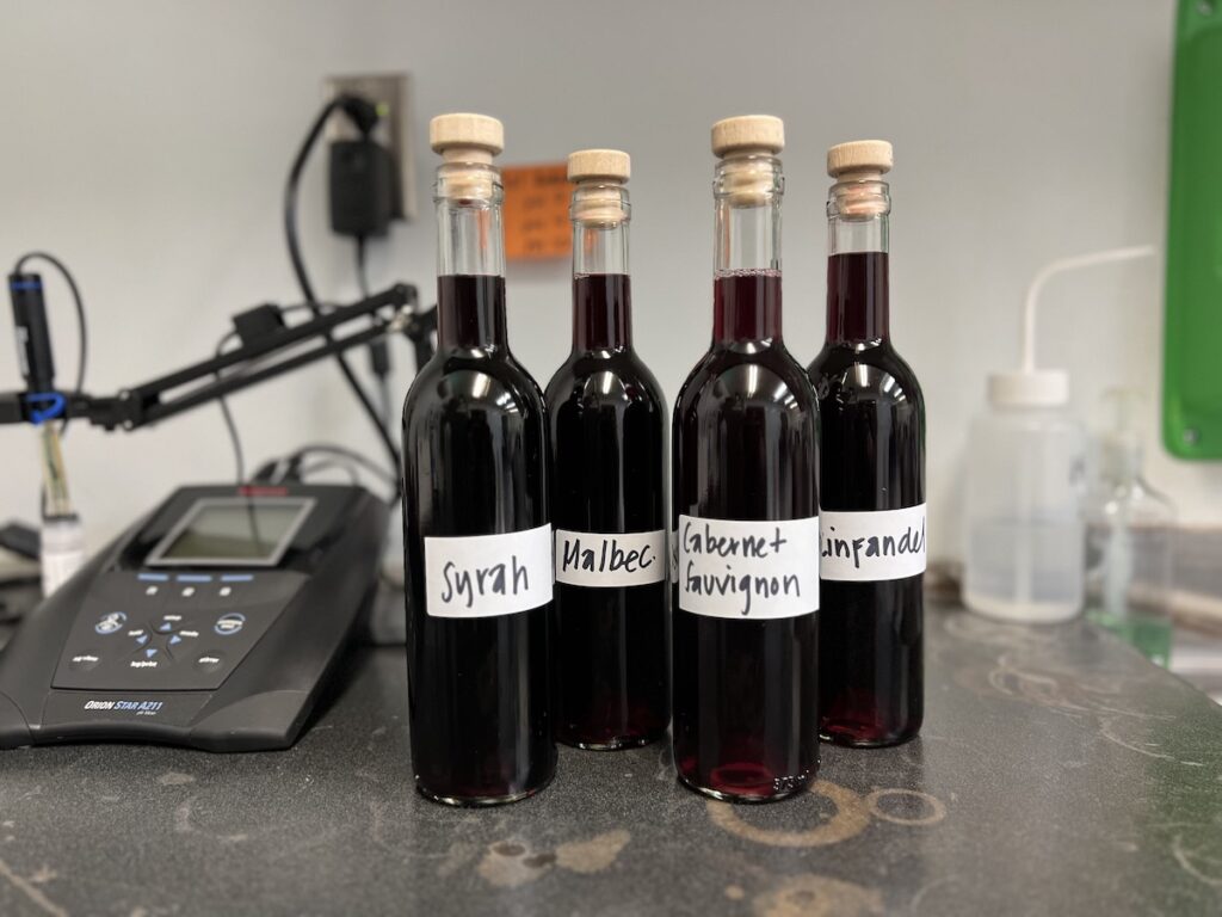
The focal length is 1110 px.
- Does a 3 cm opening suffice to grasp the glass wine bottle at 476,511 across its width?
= no
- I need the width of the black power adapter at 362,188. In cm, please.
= 4.8
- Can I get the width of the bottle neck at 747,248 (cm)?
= 2.7
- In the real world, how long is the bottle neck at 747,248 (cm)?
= 8.1
